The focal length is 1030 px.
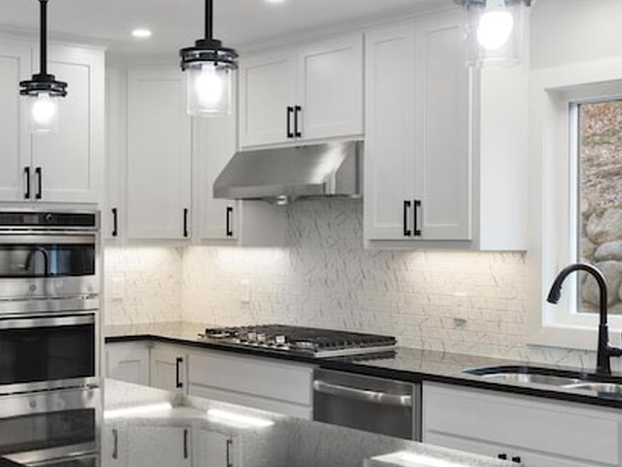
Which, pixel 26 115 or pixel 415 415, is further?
pixel 415 415

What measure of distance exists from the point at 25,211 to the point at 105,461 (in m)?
3.06

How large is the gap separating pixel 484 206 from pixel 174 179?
2.15m

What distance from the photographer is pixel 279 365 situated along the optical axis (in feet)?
16.5

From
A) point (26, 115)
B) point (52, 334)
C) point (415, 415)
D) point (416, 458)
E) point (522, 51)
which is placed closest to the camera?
point (522, 51)

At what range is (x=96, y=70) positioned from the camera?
5.55m

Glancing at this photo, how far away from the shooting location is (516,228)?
4715 mm

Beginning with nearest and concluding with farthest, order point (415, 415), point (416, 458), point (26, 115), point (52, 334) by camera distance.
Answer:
point (416, 458) → point (26, 115) → point (415, 415) → point (52, 334)

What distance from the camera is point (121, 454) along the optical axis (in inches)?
97.4

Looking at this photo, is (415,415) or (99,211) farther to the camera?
(99,211)

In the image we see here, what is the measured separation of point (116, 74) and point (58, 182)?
95 cm

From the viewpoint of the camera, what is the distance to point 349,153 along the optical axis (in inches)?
200

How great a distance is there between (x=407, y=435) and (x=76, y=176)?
89.3 inches

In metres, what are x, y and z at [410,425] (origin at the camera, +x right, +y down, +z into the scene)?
(0.42, 0.81, 4.38)

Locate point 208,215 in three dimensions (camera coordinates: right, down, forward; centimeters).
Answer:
(-60, -10, 596)

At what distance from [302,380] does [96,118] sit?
183 cm

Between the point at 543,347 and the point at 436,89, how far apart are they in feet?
4.14

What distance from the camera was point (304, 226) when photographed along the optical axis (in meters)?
5.87

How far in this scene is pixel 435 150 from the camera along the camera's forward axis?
4722 millimetres

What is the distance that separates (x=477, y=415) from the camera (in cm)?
414

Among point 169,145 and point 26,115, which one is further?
point 169,145

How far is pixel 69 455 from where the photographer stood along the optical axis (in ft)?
8.01

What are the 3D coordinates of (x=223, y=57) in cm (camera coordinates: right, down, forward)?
(-22, -44, 258)
